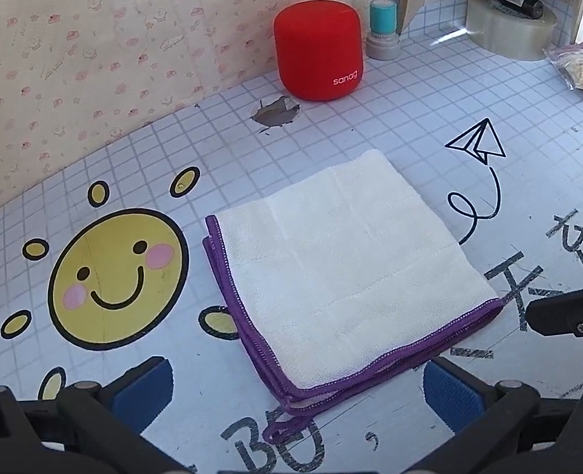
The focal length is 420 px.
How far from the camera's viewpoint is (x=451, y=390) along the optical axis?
0.348 feet

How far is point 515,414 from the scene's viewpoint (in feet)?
0.239

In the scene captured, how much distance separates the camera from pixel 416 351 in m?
0.155

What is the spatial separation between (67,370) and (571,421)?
7.84 inches

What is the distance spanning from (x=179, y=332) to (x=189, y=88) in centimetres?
16.1

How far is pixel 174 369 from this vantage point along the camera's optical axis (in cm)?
16.8

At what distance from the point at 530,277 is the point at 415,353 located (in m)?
0.068

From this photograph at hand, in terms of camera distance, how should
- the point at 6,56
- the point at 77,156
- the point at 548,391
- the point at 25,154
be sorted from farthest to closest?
the point at 77,156, the point at 25,154, the point at 6,56, the point at 548,391

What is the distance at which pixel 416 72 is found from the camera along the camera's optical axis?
0.276 meters

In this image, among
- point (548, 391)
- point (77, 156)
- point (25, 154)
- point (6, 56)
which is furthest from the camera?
point (77, 156)

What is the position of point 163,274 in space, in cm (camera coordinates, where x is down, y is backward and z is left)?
(1.8, -19.8, 6.4)

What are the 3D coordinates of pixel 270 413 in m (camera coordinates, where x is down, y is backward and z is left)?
(0.068, -0.151, 0.009)

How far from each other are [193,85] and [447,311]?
0.675ft

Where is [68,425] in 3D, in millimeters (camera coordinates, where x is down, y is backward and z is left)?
(42, -78, 52)

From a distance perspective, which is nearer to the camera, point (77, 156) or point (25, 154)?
point (25, 154)

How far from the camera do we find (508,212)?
191 mm

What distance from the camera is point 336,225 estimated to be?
20.2 centimetres

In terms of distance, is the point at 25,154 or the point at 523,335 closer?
the point at 523,335

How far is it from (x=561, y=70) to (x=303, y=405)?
12.42 inches

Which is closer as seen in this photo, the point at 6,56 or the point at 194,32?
the point at 6,56

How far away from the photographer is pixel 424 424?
13.8 centimetres

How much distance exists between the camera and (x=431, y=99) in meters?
0.254

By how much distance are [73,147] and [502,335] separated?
10.40 inches
